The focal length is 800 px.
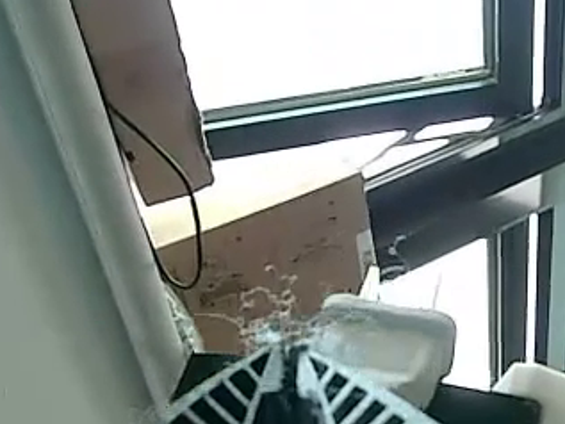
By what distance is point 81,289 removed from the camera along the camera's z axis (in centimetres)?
54.5

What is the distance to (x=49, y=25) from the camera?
0.450 metres

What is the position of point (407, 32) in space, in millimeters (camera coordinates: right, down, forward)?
(148, -211, 955)

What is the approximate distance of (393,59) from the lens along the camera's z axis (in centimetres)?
96.7

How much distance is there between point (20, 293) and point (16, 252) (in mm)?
30

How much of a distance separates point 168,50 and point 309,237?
0.687 ft

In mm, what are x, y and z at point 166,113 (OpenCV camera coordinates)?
(-74, -63, 530)

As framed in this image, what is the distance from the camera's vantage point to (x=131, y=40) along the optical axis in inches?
19.31

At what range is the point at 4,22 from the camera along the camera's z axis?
450mm

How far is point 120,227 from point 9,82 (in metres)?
0.109

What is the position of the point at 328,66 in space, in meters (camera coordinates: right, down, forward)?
(0.054, -0.168, 0.941)

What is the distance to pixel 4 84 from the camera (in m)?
0.464

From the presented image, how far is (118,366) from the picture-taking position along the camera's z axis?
588mm

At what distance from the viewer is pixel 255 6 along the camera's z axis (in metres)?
0.870

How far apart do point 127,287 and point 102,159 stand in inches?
3.77

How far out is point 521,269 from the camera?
1.271 metres

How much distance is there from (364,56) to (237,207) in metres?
0.397

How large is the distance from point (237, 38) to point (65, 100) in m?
0.435
